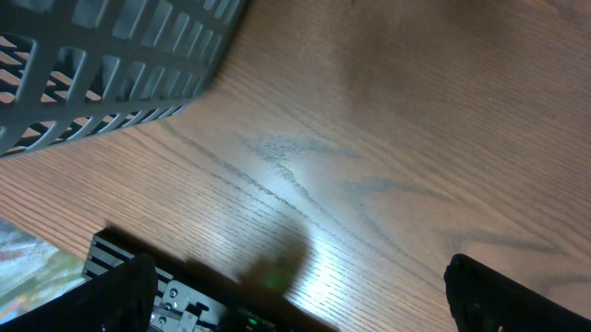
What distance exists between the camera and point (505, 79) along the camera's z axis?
274 mm

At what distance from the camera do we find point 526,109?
0.906 feet

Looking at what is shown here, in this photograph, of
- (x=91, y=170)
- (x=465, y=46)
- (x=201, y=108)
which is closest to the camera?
(x=465, y=46)

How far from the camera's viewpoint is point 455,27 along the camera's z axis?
0.27 metres

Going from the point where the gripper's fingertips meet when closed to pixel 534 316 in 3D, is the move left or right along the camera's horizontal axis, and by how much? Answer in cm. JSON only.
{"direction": "right", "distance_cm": 4.9}

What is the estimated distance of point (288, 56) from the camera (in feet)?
0.97

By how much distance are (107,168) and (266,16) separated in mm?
245

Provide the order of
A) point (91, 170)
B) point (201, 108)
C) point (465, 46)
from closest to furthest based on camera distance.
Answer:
point (465, 46) → point (201, 108) → point (91, 170)

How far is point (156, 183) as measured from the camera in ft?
1.11

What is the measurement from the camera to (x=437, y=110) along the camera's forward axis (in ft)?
0.94

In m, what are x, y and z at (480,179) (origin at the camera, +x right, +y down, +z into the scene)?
(0.180, 0.013, 0.292)

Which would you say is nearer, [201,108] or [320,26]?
[320,26]

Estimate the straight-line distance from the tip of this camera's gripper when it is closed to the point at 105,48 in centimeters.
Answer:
13.9

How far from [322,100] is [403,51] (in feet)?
0.29

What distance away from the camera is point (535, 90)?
27.3cm

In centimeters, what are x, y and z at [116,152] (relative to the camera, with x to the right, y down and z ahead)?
(-20.4, -1.6, 33.7)

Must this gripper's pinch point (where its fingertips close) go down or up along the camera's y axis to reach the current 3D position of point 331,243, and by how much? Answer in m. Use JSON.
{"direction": "down", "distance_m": 0.049}

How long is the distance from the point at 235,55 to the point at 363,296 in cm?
29.0

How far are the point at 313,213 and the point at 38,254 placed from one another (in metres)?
0.35

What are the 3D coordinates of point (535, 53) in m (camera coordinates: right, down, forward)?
(0.215, -0.102, 0.268)

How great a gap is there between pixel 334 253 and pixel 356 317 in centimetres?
8.1

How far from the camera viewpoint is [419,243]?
1.021 feet

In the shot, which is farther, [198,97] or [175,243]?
[175,243]

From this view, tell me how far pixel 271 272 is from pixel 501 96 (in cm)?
29.5

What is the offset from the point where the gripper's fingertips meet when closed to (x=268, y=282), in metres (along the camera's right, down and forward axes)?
(-0.032, 0.099, 0.246)

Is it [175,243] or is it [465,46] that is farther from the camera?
[175,243]

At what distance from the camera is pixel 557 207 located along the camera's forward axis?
28.7 centimetres
